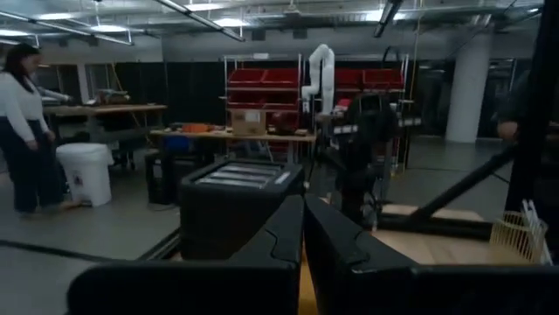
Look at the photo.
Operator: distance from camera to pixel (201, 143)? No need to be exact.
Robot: 3.5m.
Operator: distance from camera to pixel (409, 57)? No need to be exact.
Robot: 5.0m.
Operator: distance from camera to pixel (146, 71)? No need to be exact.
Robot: 5.0m.
